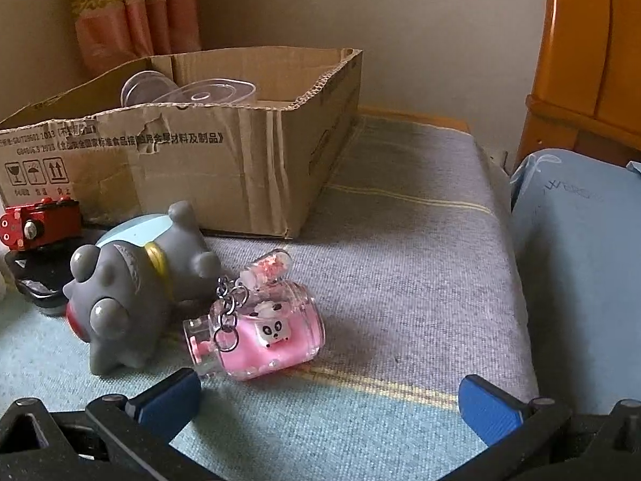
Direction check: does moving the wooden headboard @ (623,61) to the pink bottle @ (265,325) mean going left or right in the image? Left
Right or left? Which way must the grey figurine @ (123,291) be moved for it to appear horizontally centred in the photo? Right
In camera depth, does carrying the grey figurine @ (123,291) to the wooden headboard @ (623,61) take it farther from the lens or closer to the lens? Farther
